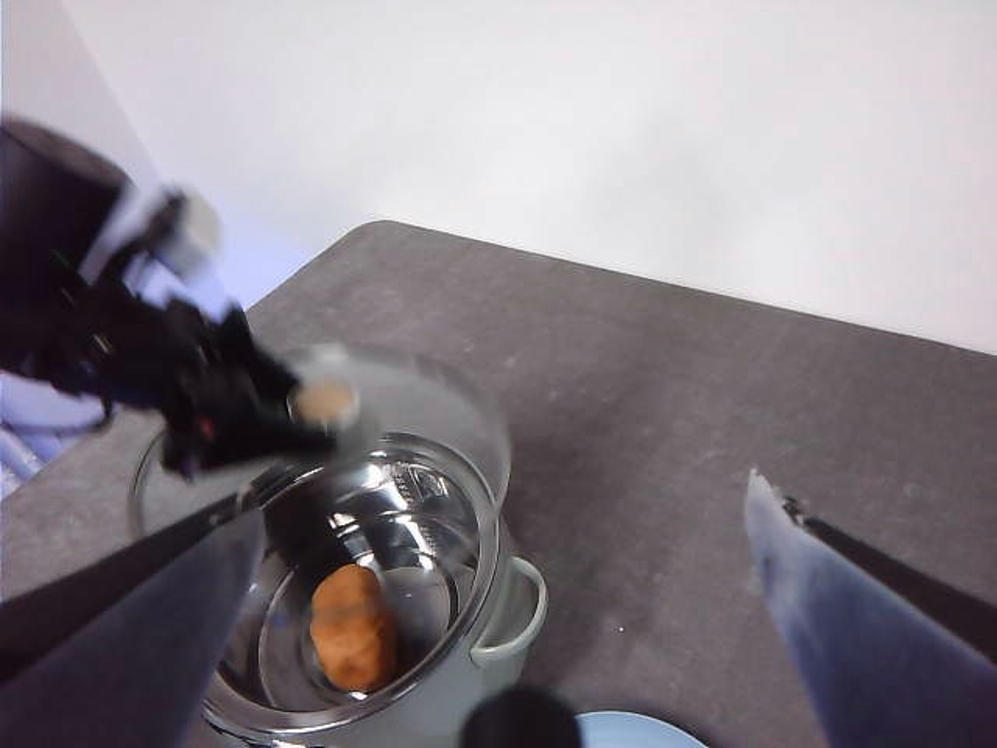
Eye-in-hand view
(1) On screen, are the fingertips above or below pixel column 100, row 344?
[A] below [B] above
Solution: [A] below
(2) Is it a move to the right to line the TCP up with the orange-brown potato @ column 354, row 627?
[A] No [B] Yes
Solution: [A] No
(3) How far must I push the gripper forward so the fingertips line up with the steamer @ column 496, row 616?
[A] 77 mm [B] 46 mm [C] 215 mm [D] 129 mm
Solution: [C] 215 mm
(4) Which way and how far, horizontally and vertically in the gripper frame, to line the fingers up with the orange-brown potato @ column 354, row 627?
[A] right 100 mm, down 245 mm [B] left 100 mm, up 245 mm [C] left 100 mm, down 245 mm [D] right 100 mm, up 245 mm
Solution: [C] left 100 mm, down 245 mm
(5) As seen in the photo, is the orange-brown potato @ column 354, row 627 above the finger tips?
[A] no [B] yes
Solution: [A] no
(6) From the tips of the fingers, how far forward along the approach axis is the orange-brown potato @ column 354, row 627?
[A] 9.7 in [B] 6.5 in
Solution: [A] 9.7 in
